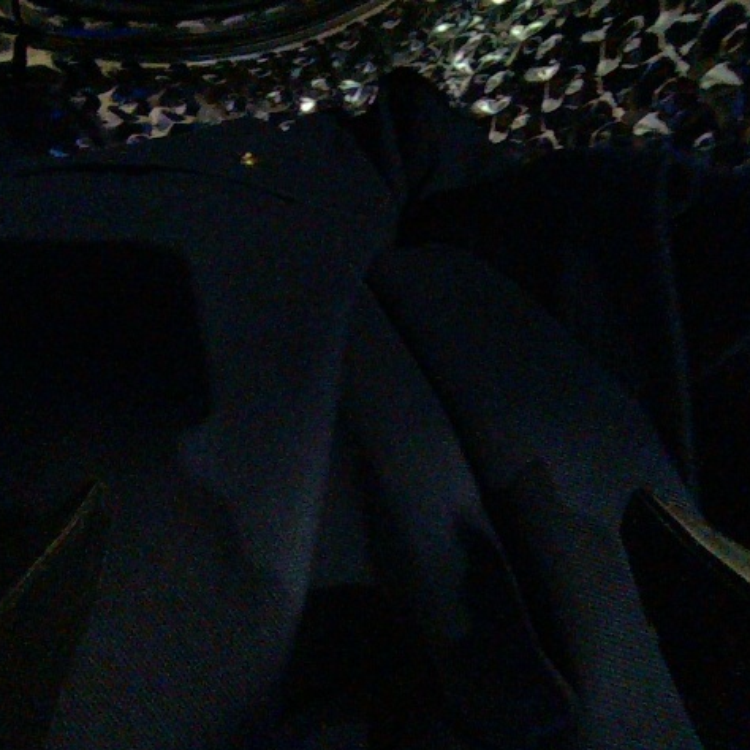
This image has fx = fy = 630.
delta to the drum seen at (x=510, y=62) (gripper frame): 12 cm to the right, 5 cm up and 35 cm forward
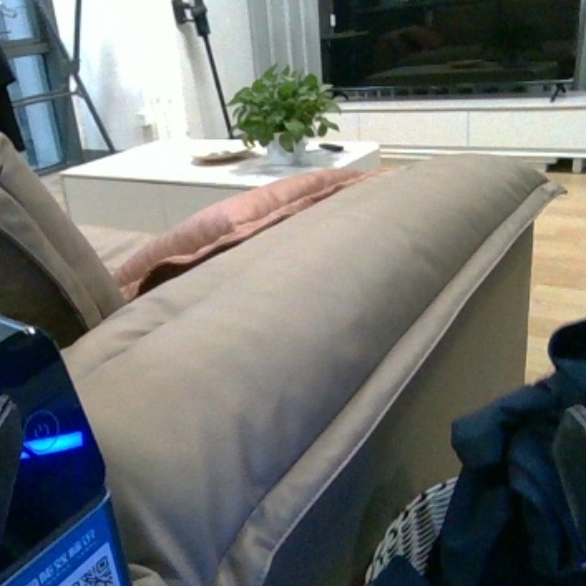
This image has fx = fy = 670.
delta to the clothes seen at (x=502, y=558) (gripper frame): 19 cm to the right, 31 cm down and 23 cm forward
